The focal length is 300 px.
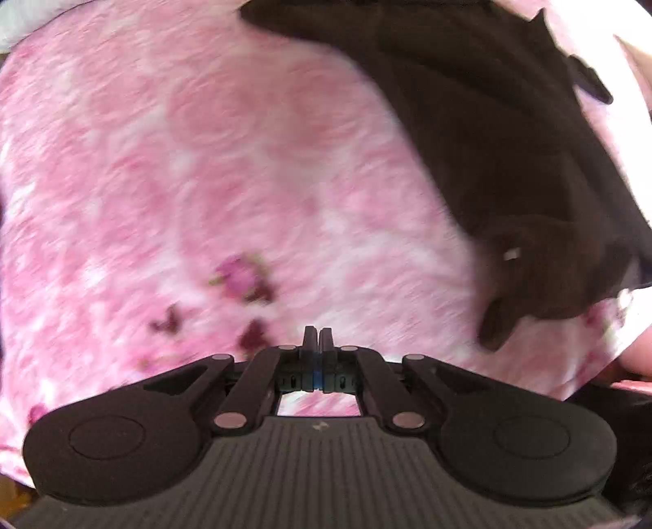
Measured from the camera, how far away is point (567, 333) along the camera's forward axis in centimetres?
24.4

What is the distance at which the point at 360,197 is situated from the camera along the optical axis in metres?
0.26

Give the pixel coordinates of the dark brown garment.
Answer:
(509, 142)

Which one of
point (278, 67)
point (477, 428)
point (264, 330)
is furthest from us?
point (278, 67)

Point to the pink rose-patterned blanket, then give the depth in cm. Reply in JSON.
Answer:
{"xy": [203, 171], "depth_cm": 24.9}

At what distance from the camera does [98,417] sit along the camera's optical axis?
0.05 metres

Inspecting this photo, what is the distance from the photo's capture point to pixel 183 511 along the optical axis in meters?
0.03

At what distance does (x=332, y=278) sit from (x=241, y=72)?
250mm

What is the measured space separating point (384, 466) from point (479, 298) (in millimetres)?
234

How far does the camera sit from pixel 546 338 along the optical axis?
24.1cm

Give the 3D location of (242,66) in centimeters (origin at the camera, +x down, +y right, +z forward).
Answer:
(-22.8, -9.2, 28.3)

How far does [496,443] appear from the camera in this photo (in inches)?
1.93

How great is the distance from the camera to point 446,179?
0.26 m

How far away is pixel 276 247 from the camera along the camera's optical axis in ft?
0.79

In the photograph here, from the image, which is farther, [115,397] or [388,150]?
[388,150]

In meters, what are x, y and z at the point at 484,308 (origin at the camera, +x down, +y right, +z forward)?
(0.037, 0.142, 0.243)

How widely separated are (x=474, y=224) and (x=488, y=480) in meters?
0.25

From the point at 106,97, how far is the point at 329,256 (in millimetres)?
336
